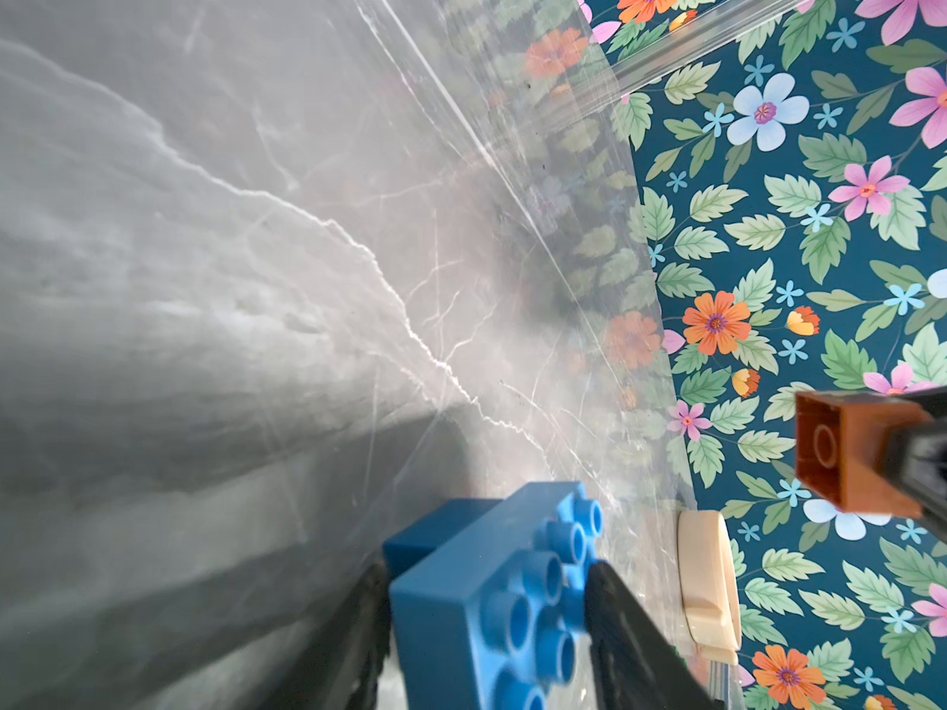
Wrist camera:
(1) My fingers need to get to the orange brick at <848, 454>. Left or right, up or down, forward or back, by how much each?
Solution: 11.0 centimetres right, 0.8 centimetres up, 3.4 centimetres forward
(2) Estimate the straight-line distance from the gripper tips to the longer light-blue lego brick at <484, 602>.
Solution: 3.1 centimetres
